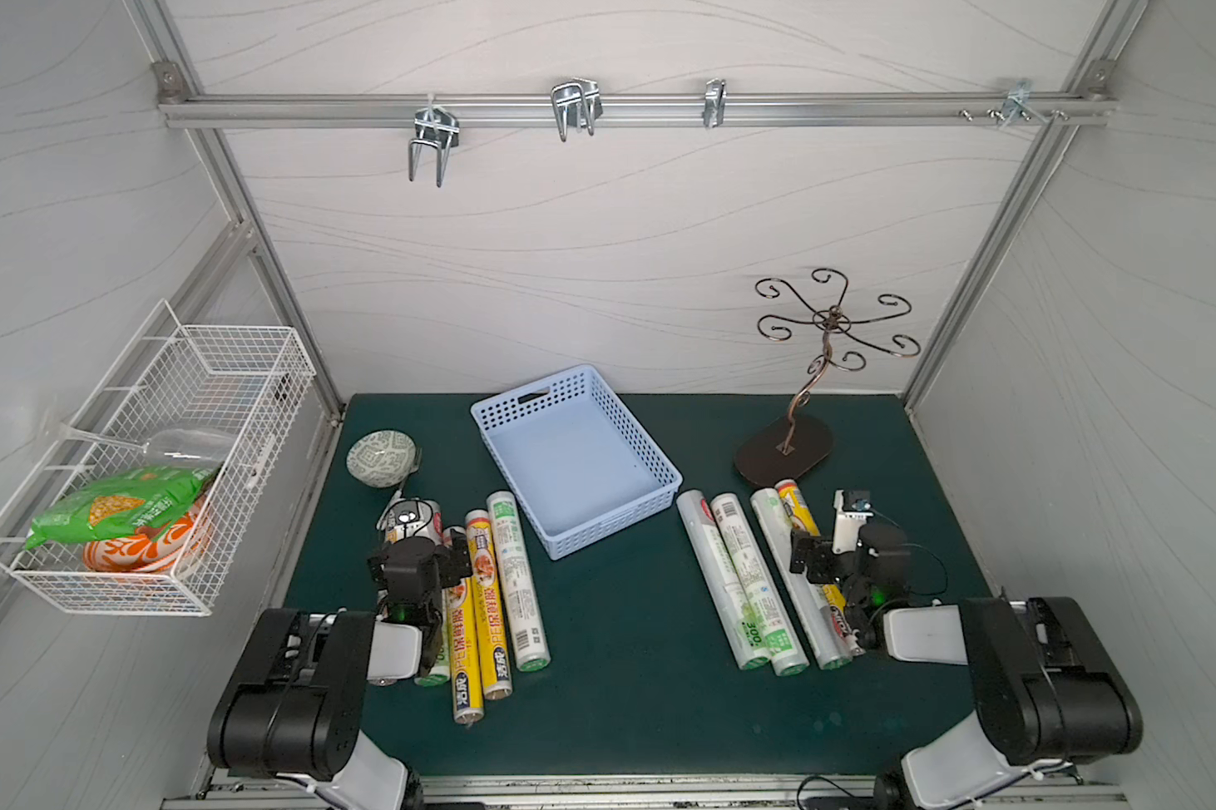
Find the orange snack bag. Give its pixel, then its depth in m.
(151, 550), 0.635 m
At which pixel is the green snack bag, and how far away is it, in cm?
(137, 501), 55.4 cm
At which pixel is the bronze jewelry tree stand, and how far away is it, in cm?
(788, 446), 113.4 cm
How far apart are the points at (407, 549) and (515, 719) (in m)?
0.291
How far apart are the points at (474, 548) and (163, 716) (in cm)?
44.6
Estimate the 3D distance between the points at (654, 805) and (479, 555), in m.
0.431
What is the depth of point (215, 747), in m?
0.448
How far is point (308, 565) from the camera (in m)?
1.022
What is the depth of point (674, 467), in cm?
102.8
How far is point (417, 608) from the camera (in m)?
0.737
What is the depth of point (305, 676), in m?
0.520
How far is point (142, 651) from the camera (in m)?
0.731
